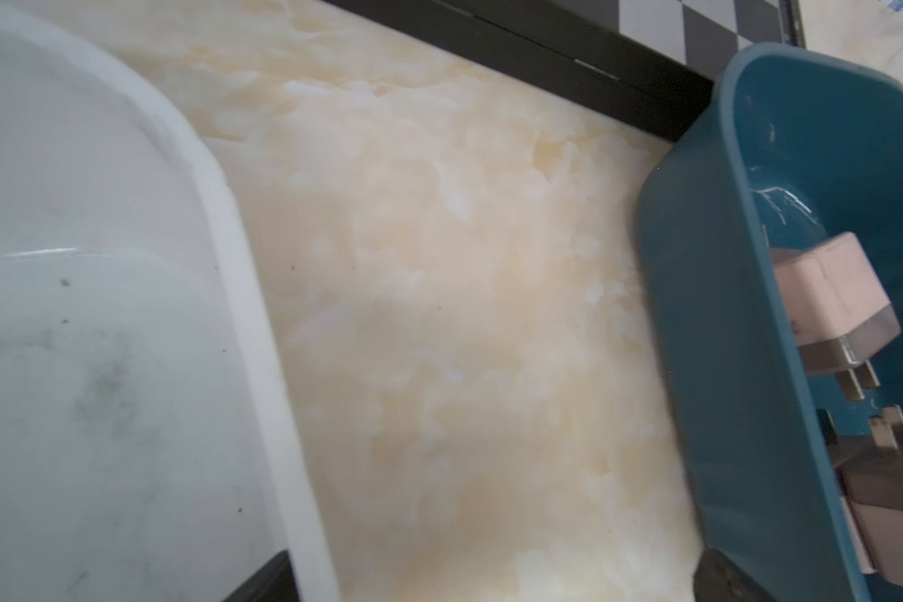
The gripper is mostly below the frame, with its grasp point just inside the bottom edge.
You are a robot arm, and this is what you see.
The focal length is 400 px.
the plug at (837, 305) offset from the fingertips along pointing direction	8 cm.
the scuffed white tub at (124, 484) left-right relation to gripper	Left.
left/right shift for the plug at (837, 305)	Right 13 cm.
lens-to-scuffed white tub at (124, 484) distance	11 cm.
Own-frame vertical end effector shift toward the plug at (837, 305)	Up.
